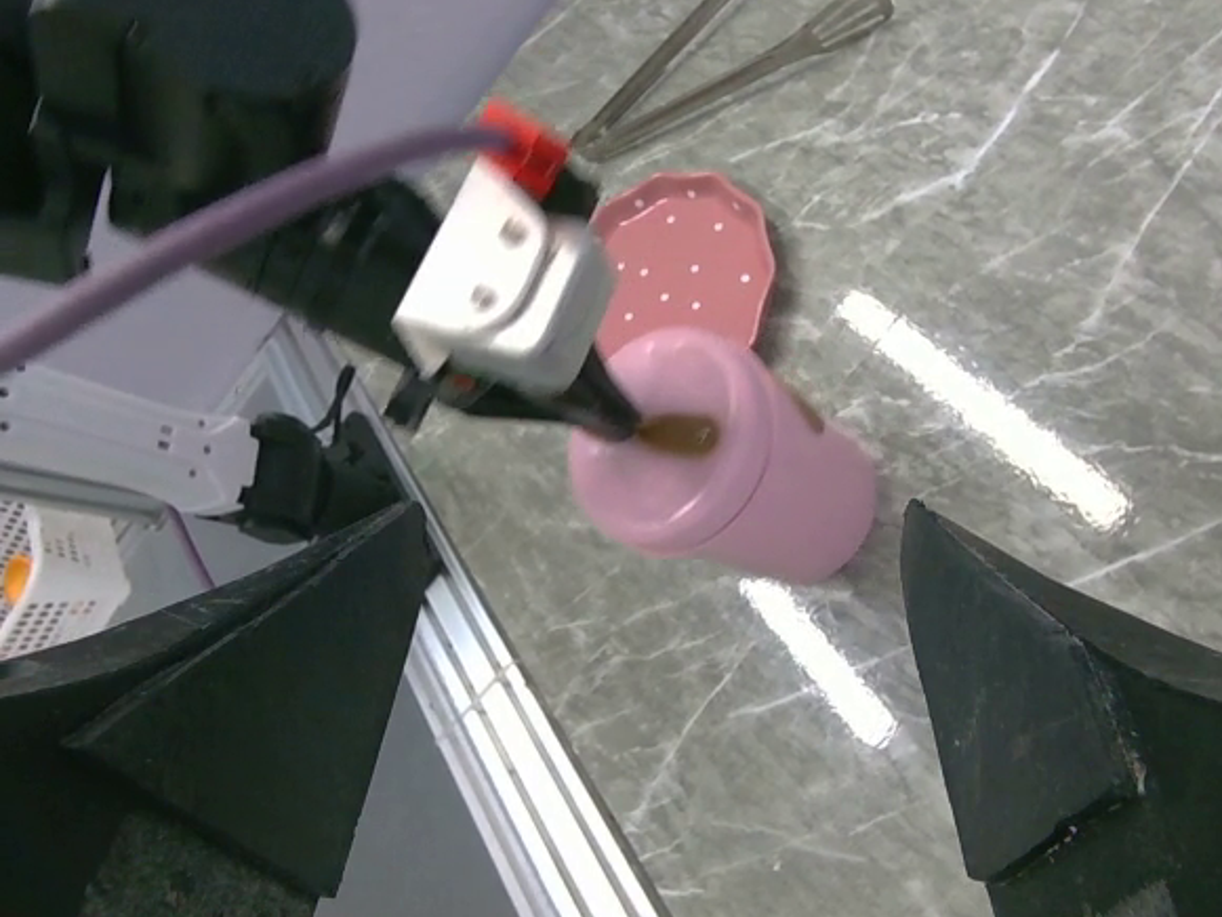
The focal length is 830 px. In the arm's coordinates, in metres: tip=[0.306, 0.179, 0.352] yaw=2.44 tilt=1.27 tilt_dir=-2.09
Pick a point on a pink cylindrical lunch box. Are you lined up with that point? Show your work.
Pink cylindrical lunch box: pixel (758, 478)
Where the gripper would land if lowered straight down: (1023, 650)
Error right in the picture ~ -0.077 m
Error up in the picture ~ 0.067 m
Picture right, in the arm's axes = (cos(yaw), sin(yaw)) = (cos(2.44), sin(2.44)) = (-0.764, 0.645)
Picture up, in the arm's axes = (-sin(yaw), cos(yaw)) = (-0.645, -0.764)
Move = error right * picture right + error up * picture up = -0.077 * (-0.764, 0.645) + 0.067 * (-0.645, -0.764) = (0.016, -0.101) m
Goal = tip + move = (0.306, 0.179) + (0.016, -0.101) = (0.322, 0.078) m
Distance to move = sqrt(0.016**2 + (-0.101)**2) = 0.102 m
Lined up (within 0.02 m)? 0.102 >= 0.02, so no
